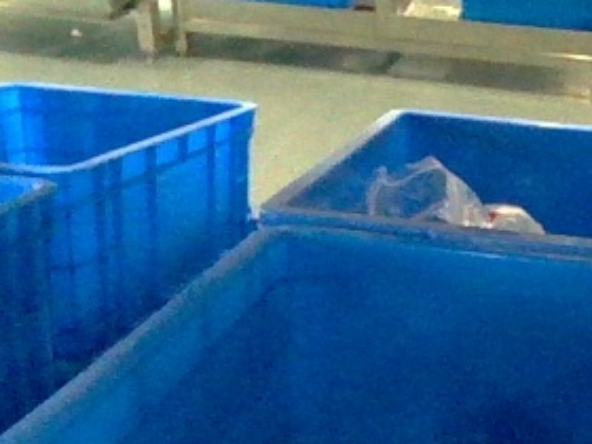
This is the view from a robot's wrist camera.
Q: I'd like to know which is nearer the camera: the point at <259, 299> or the point at <197, 343>. Answer in JSON.
A: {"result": "point at <197, 343>"}
Q: is the camera less than 100 centimeters away from the point at <26, 392>
Answer in JSON.
A: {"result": true}
Q: I'd like the distance from the camera to the point at <20, 136>. (in cm) Answer in JSON.
A: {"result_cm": 110.1}
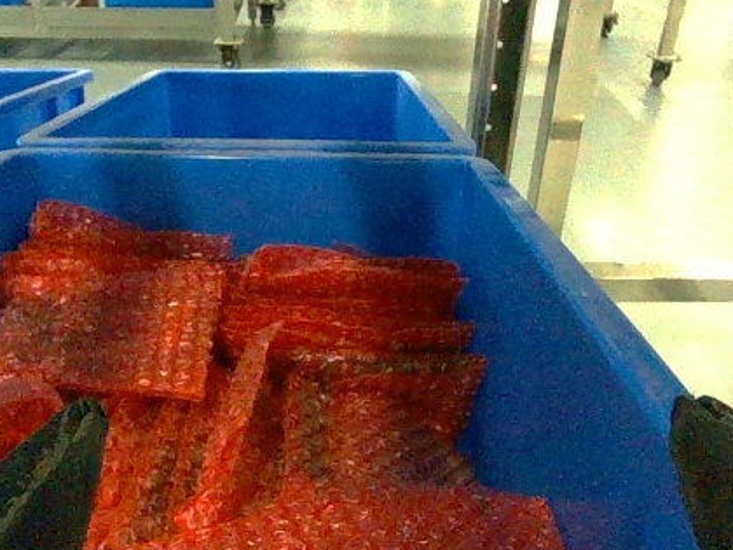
Q: I'd like to know which is nearer the camera: the point at <561, 213> or the point at <484, 440>. Answer in JSON.
A: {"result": "point at <484, 440>"}
Q: is the camera less than 20 centimeters away from the point at <506, 283>
Answer in JSON.
A: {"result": false}
Q: I'd like the distance from the camera to the point at <500, 6>. (in cm) Answer in JSON.
A: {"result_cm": 72.6}
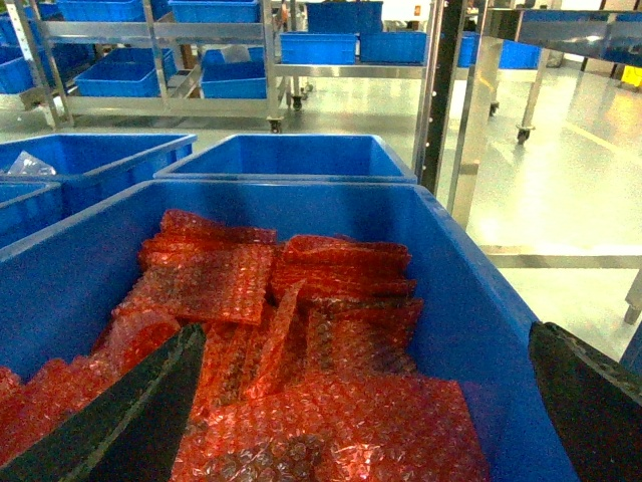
Q: I'd like to know which is nearer the camera: the point at <188, 158> or the point at <354, 382>. Answer in JSON.
A: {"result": "point at <354, 382>"}
Q: is the camera less than 20 centimeters away from the point at <338, 388>
Answer in JSON.
A: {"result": false}
Q: I'd like the distance from the camera to the point at <259, 216>. (in cm) Answer in JSON.
A: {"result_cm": 51.1}
